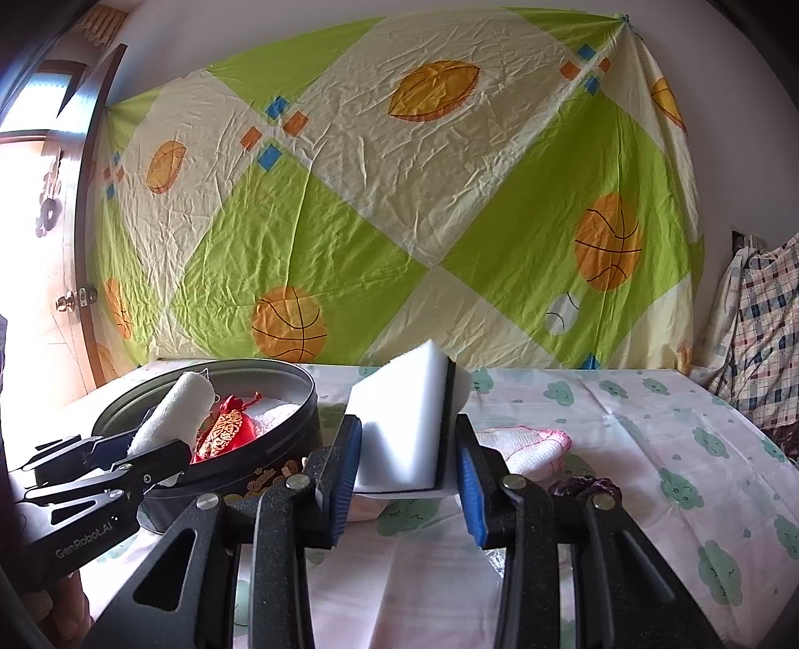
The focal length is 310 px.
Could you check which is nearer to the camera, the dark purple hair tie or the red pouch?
the dark purple hair tie

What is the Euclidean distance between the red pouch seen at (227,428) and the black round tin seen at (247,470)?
3.3 inches

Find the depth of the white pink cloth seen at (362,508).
7.9 inches

